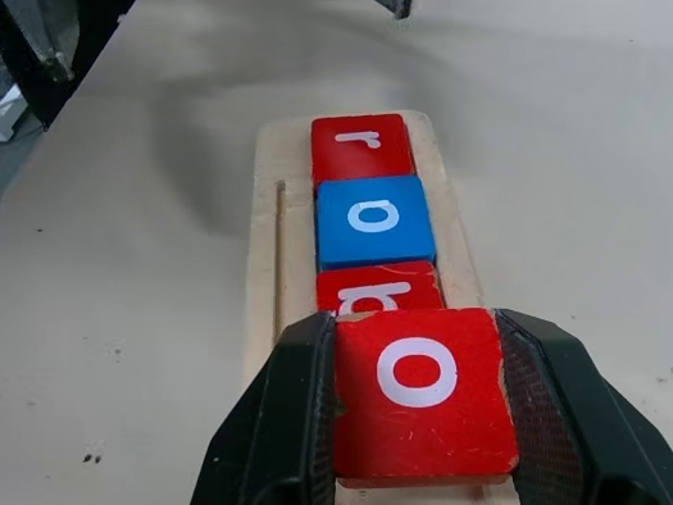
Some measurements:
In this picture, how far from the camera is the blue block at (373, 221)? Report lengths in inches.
Approximately 5.2 inches.

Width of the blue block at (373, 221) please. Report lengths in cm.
Best guess: 2.9 centimetres.

